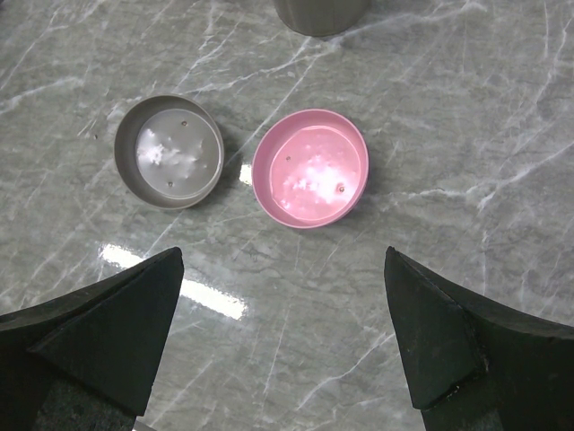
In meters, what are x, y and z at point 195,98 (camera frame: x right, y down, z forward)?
(-0.106, -0.125, 0.382)

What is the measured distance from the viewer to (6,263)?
0.397 meters

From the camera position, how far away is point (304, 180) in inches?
13.59

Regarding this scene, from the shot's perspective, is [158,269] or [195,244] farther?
[195,244]

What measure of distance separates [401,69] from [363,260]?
194 mm

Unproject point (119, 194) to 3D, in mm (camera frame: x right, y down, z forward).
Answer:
(-190, -21, 384)

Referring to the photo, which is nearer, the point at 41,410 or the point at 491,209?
the point at 41,410

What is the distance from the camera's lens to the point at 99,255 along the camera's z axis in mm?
380

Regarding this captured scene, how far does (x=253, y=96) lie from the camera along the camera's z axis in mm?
372

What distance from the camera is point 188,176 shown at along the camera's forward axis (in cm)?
36.7

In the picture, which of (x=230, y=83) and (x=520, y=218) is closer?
(x=520, y=218)

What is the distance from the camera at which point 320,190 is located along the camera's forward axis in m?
0.339

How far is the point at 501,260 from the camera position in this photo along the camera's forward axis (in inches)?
12.51

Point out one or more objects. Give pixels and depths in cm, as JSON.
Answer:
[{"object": "grey lid", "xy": [169, 153], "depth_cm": 36.7}, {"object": "pink lid", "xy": [309, 168], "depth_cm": 34.5}]

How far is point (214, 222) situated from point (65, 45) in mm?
290

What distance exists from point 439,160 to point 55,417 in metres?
0.337

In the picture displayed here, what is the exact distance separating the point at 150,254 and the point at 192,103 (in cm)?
16.1

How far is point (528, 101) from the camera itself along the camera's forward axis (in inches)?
12.97
